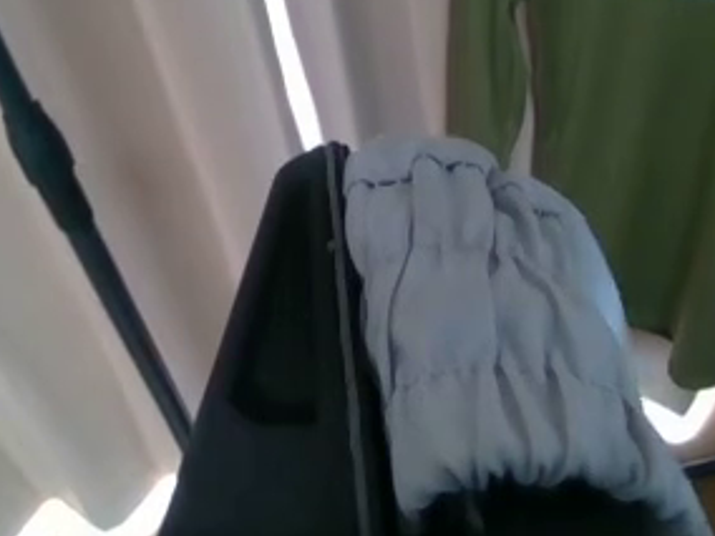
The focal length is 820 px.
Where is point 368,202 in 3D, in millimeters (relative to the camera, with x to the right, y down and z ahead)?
(1, -8, 103)

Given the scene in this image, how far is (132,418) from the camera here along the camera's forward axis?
3.759 ft

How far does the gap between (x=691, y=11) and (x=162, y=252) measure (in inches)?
22.51

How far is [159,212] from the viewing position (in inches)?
34.04

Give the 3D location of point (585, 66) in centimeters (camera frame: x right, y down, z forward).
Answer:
(18.0, -16.3, 66.9)

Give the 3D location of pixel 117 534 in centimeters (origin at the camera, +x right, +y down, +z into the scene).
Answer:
(-37.4, 40.9, 128.5)

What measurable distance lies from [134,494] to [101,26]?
0.797 m

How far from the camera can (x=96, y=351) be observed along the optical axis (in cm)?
102.4

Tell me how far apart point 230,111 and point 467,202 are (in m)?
0.678

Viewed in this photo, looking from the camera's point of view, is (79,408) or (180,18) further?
(79,408)

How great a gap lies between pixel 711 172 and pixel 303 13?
0.343 m

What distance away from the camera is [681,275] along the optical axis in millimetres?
763

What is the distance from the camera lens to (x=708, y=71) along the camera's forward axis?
60.4 cm

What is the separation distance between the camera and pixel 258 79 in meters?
0.707

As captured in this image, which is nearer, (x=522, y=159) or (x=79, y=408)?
(x=522, y=159)

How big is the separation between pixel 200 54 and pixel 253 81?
0.180 feet

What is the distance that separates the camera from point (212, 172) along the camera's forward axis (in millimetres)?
852

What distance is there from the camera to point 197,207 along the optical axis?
0.889 meters

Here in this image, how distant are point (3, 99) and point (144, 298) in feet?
1.498

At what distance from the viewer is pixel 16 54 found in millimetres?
658
